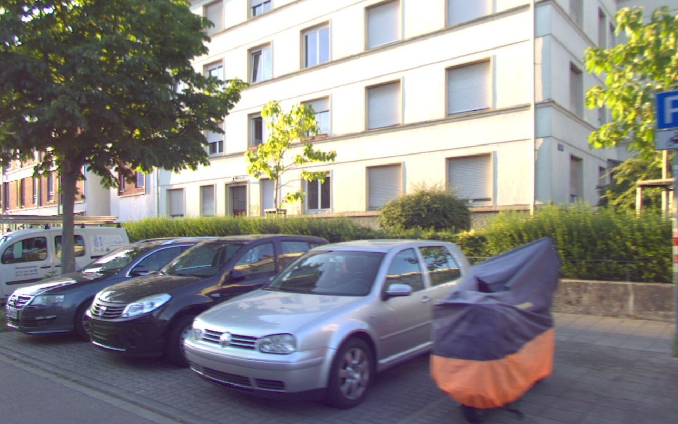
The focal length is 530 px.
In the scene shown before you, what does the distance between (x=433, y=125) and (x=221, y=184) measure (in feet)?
38.4

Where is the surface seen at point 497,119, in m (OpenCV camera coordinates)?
(5.04, -2.87, 17.25)

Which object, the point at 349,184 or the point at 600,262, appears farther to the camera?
the point at 349,184

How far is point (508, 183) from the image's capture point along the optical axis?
17.0 m

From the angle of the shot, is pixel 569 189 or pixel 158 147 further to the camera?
pixel 569 189

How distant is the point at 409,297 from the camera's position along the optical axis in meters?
5.20

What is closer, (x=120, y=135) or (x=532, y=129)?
(x=120, y=135)

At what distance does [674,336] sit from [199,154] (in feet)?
27.4

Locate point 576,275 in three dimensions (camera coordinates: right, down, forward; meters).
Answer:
(4.05, 1.06, 9.19)

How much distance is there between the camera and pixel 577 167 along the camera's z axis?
19005 millimetres

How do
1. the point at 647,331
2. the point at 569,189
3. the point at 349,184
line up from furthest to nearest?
the point at 349,184 → the point at 569,189 → the point at 647,331

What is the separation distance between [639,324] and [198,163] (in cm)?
875

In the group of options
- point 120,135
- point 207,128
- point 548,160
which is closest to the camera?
point 120,135

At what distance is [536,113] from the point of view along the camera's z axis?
54.1 feet

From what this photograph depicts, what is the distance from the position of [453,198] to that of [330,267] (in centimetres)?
956

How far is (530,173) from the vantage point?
16558 mm

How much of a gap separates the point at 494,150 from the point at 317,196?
9532mm

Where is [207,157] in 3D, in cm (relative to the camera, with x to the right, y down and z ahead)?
(-258, -104, 1023)

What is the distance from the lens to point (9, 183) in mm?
47678

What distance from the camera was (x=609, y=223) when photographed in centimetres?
903

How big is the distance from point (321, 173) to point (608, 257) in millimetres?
11493

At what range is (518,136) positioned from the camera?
1682 centimetres

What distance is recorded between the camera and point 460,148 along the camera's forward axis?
18.1 metres
